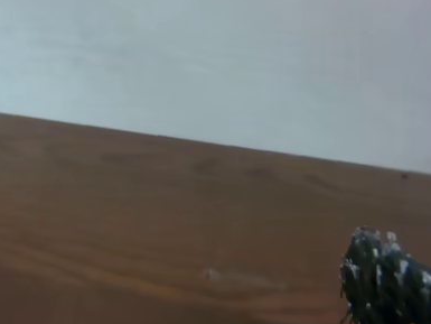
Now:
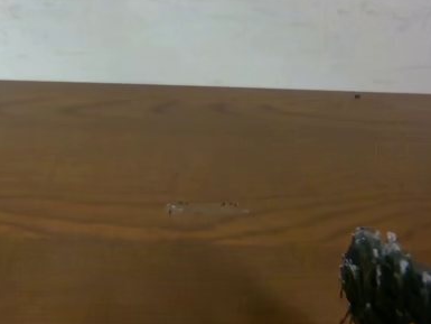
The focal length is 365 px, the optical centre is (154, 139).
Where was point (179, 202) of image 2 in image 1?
[216, 267]
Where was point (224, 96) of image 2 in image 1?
[266, 161]
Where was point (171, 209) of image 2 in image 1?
[208, 273]
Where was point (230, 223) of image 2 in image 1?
[265, 296]
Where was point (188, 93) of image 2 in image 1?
[231, 154]
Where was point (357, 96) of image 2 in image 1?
[404, 176]
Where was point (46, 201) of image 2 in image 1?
[90, 248]
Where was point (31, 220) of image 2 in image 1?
[75, 266]
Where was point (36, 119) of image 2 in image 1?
[85, 164]
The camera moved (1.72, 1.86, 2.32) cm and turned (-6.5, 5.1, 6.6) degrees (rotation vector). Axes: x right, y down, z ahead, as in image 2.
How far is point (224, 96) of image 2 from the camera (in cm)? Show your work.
Same point in image 1: (266, 161)
Lens distortion: small
Without the rotation = (266, 161) rotated by (6.5, -5.1, -6.6) degrees = (231, 109)
Shift in y = 109 - 96 = 13 px
Pixels from centre = 109 - 139 = -30 px
Depth = (focal length * move down - pixels from centre * move ahead) / shift = (365 * 1.86 - (-30) * 2.32) / 13 = (678.9 - (-69.6)) / 13 = 748.5 / 13 = 57.6 cm
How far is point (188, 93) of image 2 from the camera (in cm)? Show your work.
Same point in image 1: (231, 154)
Lens distortion: small
Without the rotation = (231, 154) rotated by (6.5, -5.1, -6.6) degrees = (197, 106)
Shift in y = 106 - 93 = 13 px
Pixels from centre = 106 - 139 = -33 px
Depth = (focal length * move down - pixels from centre * move ahead) / shift = (365 * 1.86 - (-33) * 2.32) / 13 = (678.9 - (-76.56)) / 13 = 755.46 / 13 = 58.1 cm
